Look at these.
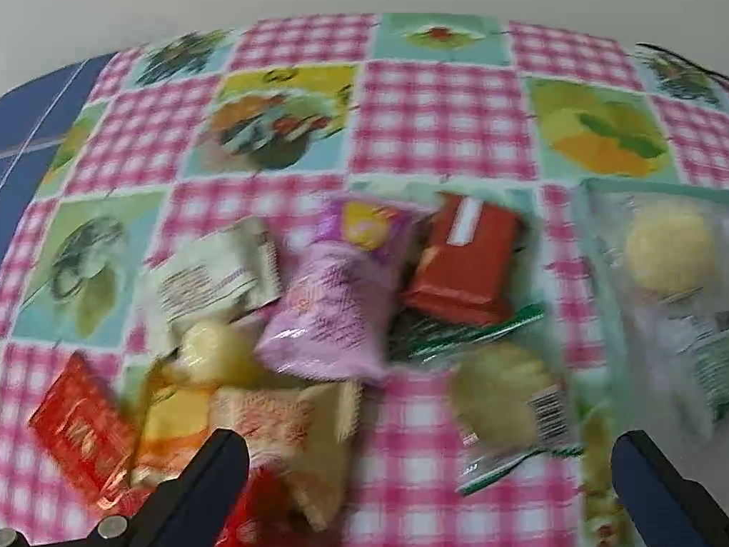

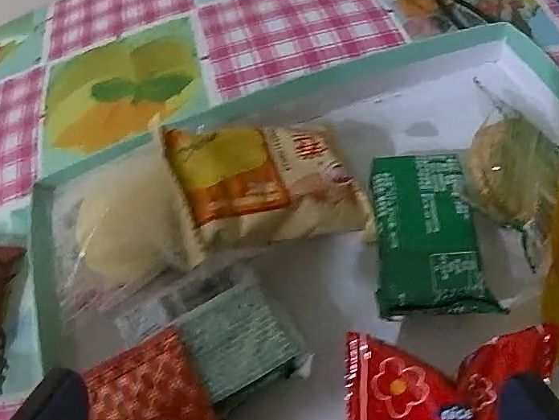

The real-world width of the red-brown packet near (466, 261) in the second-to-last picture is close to 45 mm.
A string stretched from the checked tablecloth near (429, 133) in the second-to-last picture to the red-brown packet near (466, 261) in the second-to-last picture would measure 116 mm.
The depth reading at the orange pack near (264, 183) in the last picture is 188 mm.
